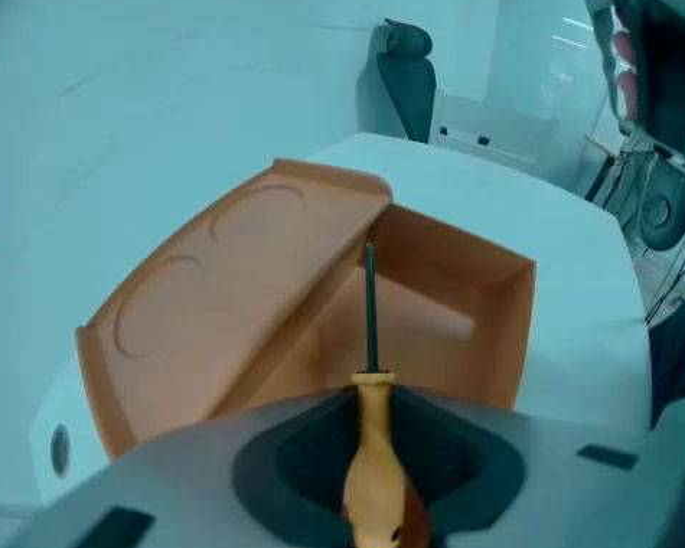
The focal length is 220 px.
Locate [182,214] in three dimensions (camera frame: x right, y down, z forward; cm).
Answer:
(-38.9, -14.4, 47.1)

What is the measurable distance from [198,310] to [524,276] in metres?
0.232

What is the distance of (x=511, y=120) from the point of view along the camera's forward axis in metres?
0.419

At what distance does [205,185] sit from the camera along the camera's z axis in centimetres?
49.0

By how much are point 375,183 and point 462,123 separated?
59.6cm

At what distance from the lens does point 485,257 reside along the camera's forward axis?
0.148 m

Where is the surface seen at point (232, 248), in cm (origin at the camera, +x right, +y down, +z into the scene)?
(-8.2, -1.9, 15.8)

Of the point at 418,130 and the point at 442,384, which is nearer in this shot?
the point at 442,384

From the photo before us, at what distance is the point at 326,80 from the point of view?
606 millimetres

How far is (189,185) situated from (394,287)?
539 mm

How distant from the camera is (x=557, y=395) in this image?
0.361 ft

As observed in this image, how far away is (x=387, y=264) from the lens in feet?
0.680

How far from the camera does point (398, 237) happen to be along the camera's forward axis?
0.603 ft

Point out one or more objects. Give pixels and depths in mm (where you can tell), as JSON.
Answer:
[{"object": "box", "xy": [443, 299], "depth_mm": 178}, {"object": "screwdriver", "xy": [375, 475]}]

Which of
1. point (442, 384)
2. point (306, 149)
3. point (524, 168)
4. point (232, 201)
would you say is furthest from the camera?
point (306, 149)

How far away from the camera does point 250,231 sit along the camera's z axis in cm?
16.7

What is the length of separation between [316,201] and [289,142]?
1.941 feet
